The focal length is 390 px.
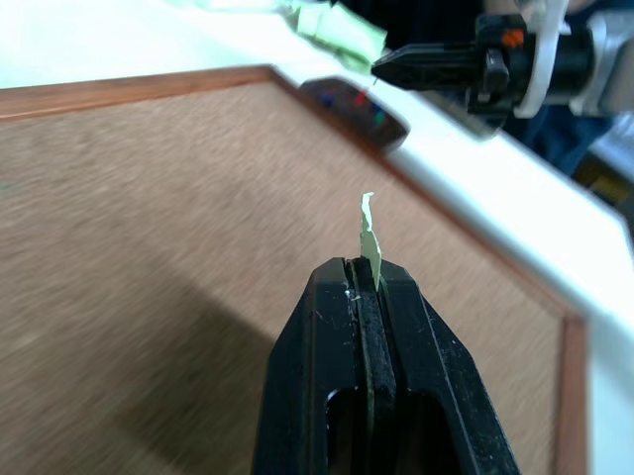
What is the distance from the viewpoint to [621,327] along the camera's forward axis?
0.32 metres

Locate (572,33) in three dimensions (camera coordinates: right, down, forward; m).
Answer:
(0.159, -0.129, 0.239)

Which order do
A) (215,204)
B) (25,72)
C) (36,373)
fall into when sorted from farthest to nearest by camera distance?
(25,72) → (215,204) → (36,373)

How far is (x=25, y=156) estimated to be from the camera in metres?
0.15

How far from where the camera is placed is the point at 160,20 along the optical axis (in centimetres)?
32.8

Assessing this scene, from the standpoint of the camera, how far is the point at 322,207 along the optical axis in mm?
219

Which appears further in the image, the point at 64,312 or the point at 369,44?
the point at 369,44

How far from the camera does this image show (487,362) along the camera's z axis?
0.639 ft

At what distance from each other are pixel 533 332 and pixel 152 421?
0.22m

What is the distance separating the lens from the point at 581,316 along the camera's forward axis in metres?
0.27

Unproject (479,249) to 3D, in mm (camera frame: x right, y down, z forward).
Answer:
(112, 7, 267)

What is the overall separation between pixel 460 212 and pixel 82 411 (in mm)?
293

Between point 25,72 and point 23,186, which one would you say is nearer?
point 23,186

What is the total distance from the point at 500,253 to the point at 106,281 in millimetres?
245

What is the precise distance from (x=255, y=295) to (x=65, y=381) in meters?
0.07

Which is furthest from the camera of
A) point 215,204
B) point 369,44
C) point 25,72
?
point 369,44

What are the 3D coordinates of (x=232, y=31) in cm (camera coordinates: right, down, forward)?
(-8.3, -20.6, 38.1)

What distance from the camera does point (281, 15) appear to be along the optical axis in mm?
475

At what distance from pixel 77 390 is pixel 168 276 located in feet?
0.16

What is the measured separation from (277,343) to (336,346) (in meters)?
0.01

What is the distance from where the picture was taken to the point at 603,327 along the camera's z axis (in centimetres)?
30.5

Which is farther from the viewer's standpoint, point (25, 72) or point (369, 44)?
point (369, 44)

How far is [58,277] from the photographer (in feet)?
0.42
